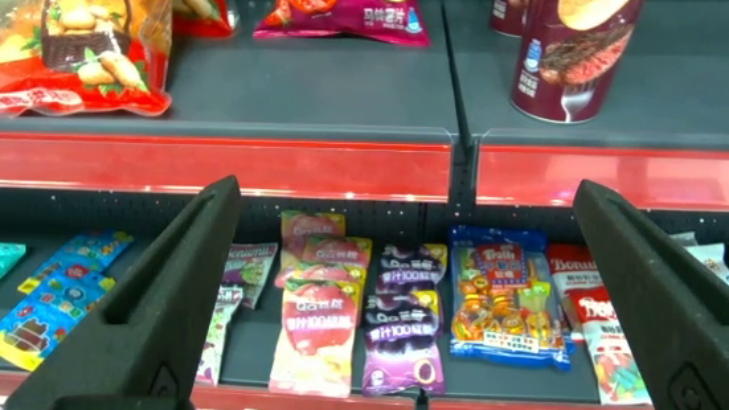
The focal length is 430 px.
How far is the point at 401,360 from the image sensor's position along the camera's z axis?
0.562 metres

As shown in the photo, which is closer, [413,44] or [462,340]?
[413,44]

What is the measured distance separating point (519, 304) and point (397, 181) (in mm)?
398

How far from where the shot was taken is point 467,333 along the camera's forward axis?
578 millimetres

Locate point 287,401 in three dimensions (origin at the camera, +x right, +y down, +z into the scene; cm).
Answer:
(-9.8, 25.4, 56.1)

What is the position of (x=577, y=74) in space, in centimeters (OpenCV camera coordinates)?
(13.6, -8.3, 27.5)

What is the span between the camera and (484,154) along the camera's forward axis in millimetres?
286

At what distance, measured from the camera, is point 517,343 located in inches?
22.38

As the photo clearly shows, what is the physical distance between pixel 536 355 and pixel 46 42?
599mm

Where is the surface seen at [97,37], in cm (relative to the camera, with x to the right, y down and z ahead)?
(-18.6, -11.6, 31.1)

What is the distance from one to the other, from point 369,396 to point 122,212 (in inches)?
20.97

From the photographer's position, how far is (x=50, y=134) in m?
0.307

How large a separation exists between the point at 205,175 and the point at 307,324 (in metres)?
0.335

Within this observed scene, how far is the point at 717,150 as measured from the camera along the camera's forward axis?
274mm

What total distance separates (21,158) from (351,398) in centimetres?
43.0

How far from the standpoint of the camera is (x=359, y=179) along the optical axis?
0.295 m

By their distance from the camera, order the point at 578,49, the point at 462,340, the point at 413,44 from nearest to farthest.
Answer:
the point at 578,49, the point at 413,44, the point at 462,340

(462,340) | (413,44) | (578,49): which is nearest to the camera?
(578,49)

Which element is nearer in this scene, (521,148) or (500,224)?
(521,148)

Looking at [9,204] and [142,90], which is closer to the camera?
[142,90]

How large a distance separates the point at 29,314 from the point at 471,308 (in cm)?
62.3

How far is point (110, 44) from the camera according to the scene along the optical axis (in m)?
0.311

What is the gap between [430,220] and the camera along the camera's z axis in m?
0.722
